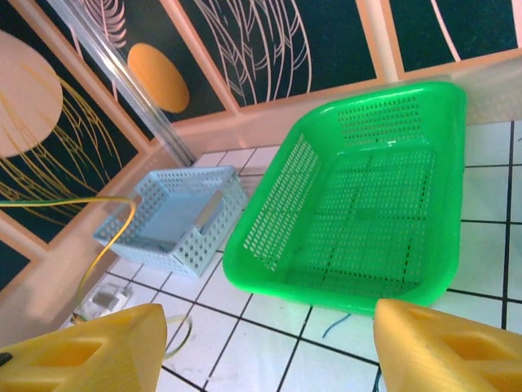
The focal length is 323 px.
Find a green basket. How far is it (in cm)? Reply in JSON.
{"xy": [367, 205], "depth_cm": 48.8}
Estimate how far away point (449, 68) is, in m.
0.465
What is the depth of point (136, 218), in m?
0.753
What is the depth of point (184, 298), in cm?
53.7
